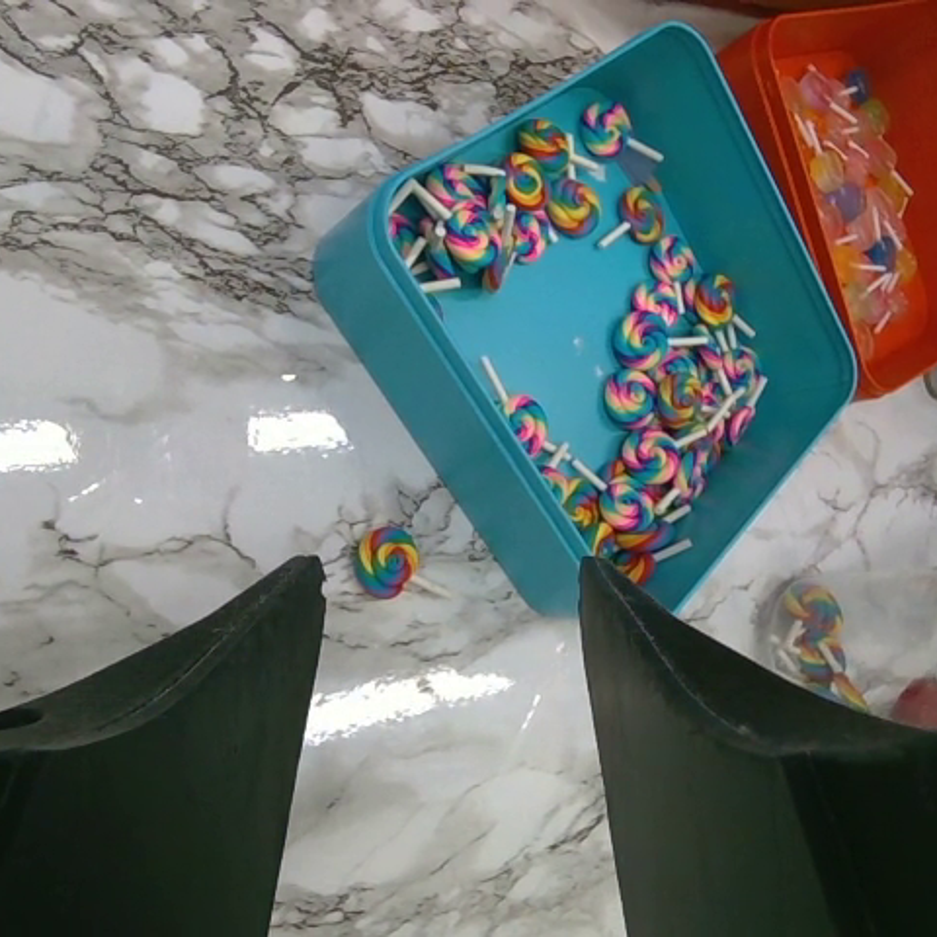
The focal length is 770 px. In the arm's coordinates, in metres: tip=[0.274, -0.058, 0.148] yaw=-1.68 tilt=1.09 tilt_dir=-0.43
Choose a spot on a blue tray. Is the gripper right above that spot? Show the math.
Blue tray: pixel (545, 326)
Going straight down, the gripper lands at: (262, 574)
Gap right in the image ~ 0.117 m
Gap up in the image ~ 0.105 m
Image right, in the arm's axes = (cos(yaw), sin(yaw)) = (cos(-1.68), sin(-1.68)) = (-0.109, -0.994)
Image up, in the arm's axes = (-sin(yaw), cos(yaw)) = (0.994, -0.109)
Move = gap right * image right + gap up * image up = 0.117 * (-0.109, -0.994) + 0.105 * (0.994, -0.109) = (0.092, -0.128) m
Goal = tip + move = (0.274, -0.058) + (0.092, -0.128) = (0.366, -0.186) m
Length of the move = sqrt(0.092**2 + (-0.128)**2) = 0.158 m
Lined up (within 0.02 m)? 0.158 >= 0.02, so no
